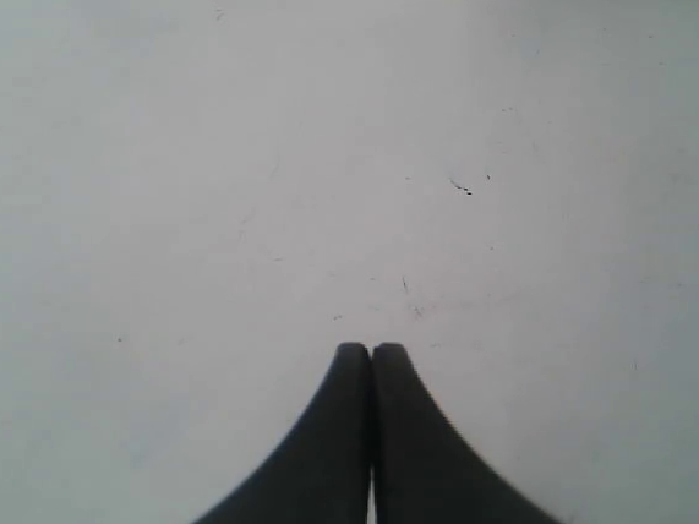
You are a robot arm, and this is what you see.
Determine the distance from the surface at (246, 353) to the surface at (527, 470). Roughly is fine. about 12 cm
Determine the distance from the surface at (141, 69) to the surface at (577, 374). Roughly is fine. about 34 cm
Determine the distance from the surface at (216, 194) to the surface at (136, 167). Roughly is fine. about 6 cm
